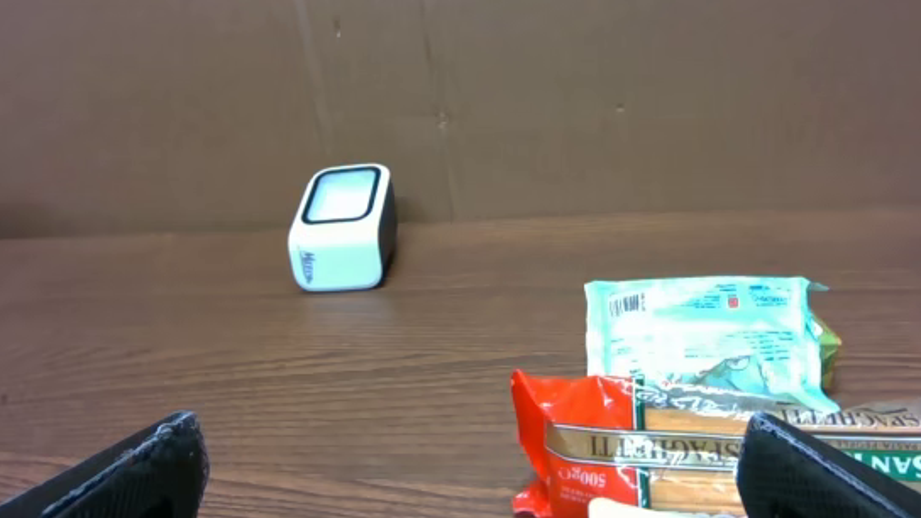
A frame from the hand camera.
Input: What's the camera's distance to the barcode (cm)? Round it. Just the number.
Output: 33
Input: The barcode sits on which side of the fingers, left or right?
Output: right
